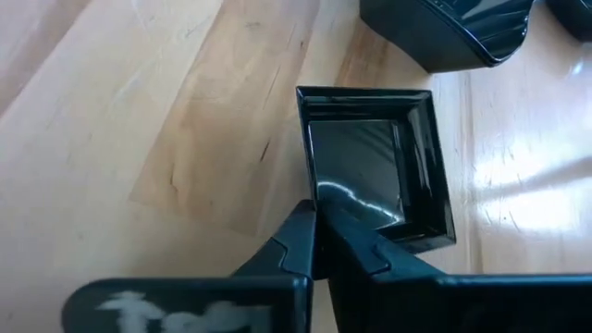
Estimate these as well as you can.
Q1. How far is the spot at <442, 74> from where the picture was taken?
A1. 168 millimetres

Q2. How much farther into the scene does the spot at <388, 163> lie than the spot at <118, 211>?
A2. 29 millimetres

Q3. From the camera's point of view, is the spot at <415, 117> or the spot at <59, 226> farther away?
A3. the spot at <415, 117>

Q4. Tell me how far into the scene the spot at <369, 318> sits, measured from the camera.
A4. 60 millimetres

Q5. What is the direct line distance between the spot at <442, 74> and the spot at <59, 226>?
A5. 184 millimetres

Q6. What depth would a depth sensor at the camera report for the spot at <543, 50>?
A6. 215 millimetres

